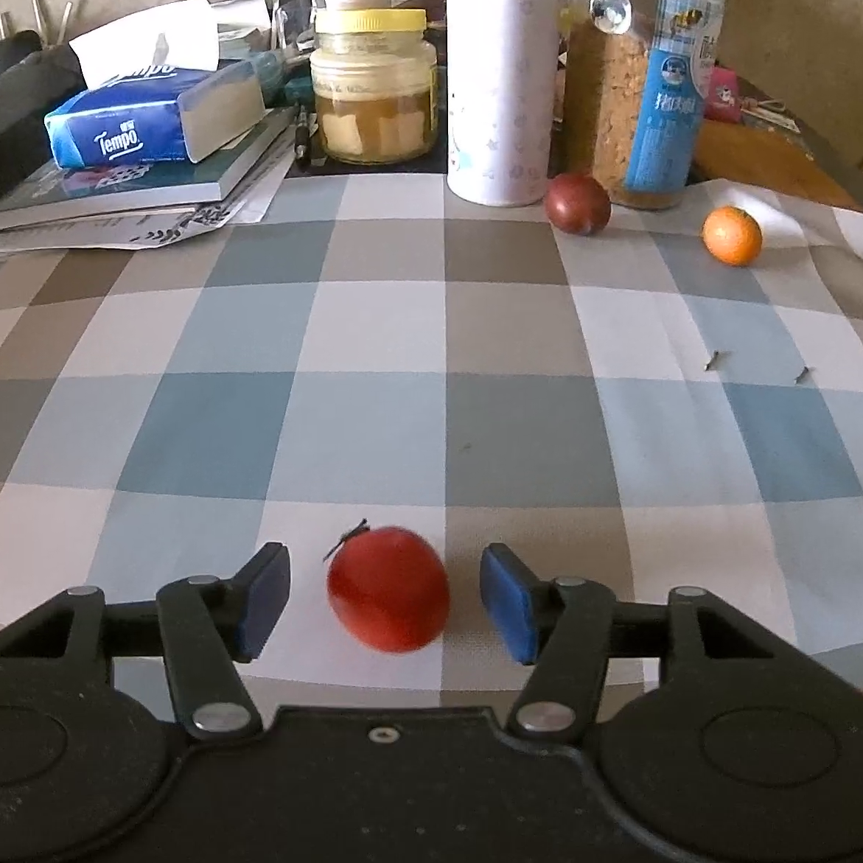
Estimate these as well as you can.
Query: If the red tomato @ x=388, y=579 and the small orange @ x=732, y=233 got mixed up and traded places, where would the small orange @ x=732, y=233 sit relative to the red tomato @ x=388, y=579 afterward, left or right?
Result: Left
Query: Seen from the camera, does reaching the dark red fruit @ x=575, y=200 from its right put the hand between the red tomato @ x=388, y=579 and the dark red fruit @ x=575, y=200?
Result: No
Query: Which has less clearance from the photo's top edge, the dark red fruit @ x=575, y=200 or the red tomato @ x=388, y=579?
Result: The dark red fruit
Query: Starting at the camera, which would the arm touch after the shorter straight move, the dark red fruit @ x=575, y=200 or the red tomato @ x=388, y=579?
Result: The red tomato
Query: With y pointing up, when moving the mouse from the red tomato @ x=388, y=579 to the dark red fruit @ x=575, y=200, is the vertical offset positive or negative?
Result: Positive
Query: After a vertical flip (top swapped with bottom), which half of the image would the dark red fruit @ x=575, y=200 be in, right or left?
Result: Right
